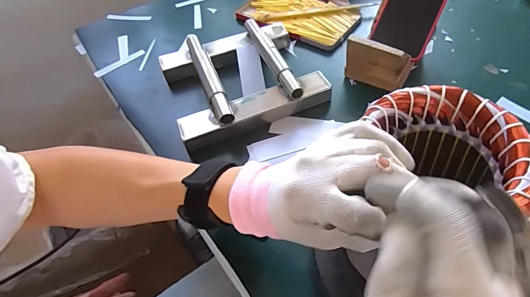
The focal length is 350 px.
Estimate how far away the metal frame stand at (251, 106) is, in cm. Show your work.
Edges: (181, 138), (330, 83)
Real size ≈ 22.3 cm
Apparent size = √((330 - 181)² + (138 - 83)²) = 159 px
Depth = focal length · real size / apparent size = 350 · 22.3 / 159 = 49.1 cm
